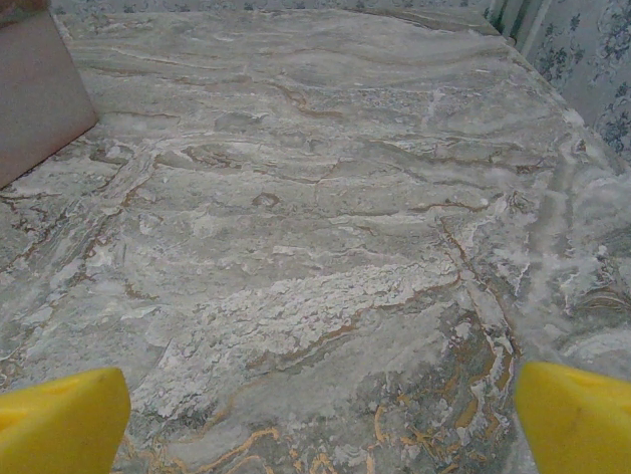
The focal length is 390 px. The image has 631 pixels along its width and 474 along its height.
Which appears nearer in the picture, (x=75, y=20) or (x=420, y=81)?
(x=420, y=81)

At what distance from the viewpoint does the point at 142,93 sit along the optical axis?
0.283m

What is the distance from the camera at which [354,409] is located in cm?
14.9

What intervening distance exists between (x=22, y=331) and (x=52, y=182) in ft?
0.314

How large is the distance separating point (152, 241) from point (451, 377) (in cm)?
15.3

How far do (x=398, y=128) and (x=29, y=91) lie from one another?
22.0cm

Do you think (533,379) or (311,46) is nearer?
(533,379)

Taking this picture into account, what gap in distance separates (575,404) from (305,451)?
0.315 ft

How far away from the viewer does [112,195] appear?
8.58 inches

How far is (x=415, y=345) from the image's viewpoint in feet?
0.546

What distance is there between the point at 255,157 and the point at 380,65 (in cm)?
15.1

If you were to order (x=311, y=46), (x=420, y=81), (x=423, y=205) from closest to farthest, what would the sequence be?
(x=423, y=205), (x=420, y=81), (x=311, y=46)

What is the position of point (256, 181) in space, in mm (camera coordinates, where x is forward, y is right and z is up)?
(228, -34, 32)

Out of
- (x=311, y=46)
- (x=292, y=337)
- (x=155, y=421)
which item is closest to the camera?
(x=155, y=421)

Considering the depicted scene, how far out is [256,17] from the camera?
37.3cm

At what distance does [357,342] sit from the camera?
16.7 cm

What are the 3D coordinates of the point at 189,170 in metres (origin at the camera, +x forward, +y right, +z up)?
(0.233, -0.075, 0.040)

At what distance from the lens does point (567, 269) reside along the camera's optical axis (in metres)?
0.195

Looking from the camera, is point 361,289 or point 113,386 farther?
point 361,289

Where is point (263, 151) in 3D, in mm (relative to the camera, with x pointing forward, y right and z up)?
(246, -33, 54)

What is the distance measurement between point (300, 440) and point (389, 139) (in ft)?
0.618

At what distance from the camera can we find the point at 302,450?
140 mm

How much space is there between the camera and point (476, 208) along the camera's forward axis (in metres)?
0.220
